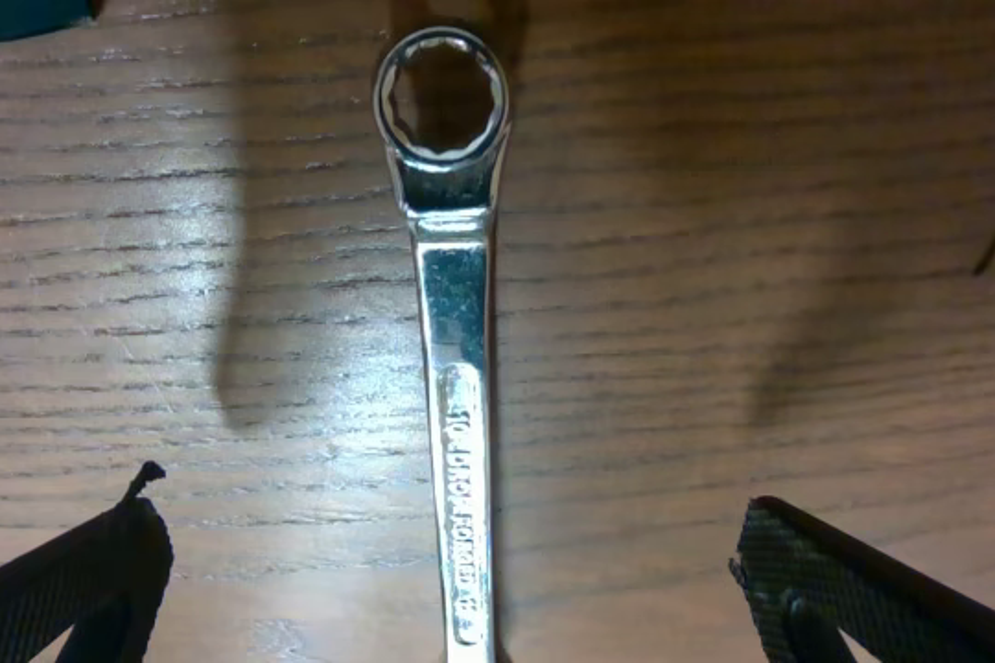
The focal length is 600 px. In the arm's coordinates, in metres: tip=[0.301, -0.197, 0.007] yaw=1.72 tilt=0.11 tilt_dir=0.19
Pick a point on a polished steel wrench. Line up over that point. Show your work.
Polished steel wrench: pixel (443, 181)
Spot straight below the gripper: (446, 492)
Gap right in the image ~ 0.000 m
Gap up in the image ~ 0.056 m
Image right, in the arm's axes = (cos(yaw), sin(yaw)) = (cos(1.72), sin(1.72)) = (-0.149, 0.989)
Image up, in the arm's axes = (-sin(yaw), cos(yaw)) = (-0.989, -0.149)
Move = gap right * image right + gap up * image up = 0.000 * (-0.149, 0.989) + 0.056 * (-0.989, -0.149) = (-0.055, -0.008) m
New position = tip + move = (0.301, -0.197) + (-0.055, -0.008) = (0.246, -0.205) m
Distance to move = sqrt((-0.055)**2 + (-0.008)**2) = 0.056 m
Already lined up (within 0.02 m)? 0.056 >= 0.02, so no
